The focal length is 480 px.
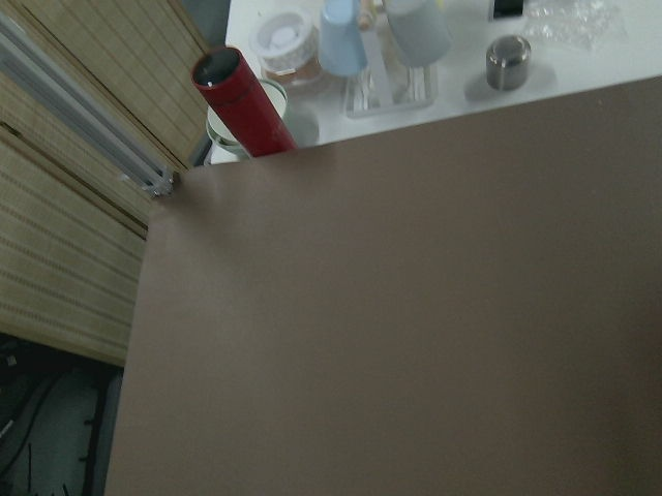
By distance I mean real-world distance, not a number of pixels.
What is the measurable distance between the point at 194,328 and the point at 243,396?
10.2 centimetres

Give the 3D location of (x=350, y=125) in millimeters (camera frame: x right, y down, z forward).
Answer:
(27, -181, 694)

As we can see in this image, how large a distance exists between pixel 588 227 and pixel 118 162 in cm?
52.0

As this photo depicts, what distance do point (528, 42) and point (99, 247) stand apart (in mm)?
1164

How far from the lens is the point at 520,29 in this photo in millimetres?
689

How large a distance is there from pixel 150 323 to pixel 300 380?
0.20 m

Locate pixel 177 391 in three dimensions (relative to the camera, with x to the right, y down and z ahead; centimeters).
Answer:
(-16.4, 14.9, 51.1)

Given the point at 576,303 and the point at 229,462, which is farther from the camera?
the point at 229,462

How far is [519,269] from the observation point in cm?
45.8

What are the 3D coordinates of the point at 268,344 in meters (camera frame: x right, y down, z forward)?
(-0.066, 0.098, 0.502)

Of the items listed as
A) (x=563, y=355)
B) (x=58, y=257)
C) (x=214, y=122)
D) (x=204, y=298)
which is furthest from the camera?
(x=58, y=257)

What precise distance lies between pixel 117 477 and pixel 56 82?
0.41 m

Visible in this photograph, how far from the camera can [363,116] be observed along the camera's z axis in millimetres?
703

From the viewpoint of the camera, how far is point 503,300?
451mm

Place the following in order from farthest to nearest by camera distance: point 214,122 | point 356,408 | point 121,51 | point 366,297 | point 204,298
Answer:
point 121,51 > point 214,122 > point 204,298 > point 366,297 > point 356,408

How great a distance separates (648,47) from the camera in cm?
61.3

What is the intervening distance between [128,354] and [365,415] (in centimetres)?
28.5

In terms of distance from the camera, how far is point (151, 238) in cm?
61.4

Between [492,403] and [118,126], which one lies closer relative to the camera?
[492,403]

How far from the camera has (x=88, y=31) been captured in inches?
47.34

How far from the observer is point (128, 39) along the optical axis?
1.31m

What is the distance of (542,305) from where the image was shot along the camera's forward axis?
0.44 m

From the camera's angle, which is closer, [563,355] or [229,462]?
[563,355]
